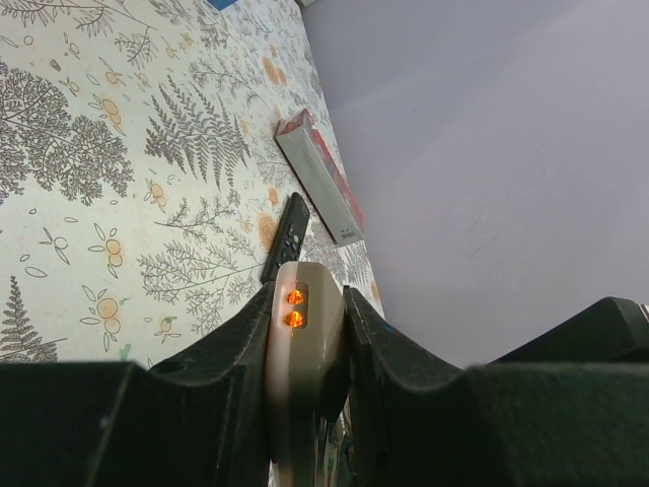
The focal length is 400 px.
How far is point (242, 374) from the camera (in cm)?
7.3
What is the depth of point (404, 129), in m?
0.770
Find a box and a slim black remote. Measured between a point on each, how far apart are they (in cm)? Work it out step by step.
Box: at (298, 137), depth ≈ 48.5 cm
Slim black remote: at (287, 244), depth ≈ 41.0 cm
Offset in the image plane ≈ 13.1 cm
Depth offset = 48.5 - 41.0 = 7.5 cm
Total distance = √(offset in the image plane² + depth offset²) = √(13.1² + 7.5²) = 15.1 cm
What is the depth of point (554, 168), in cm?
67.8
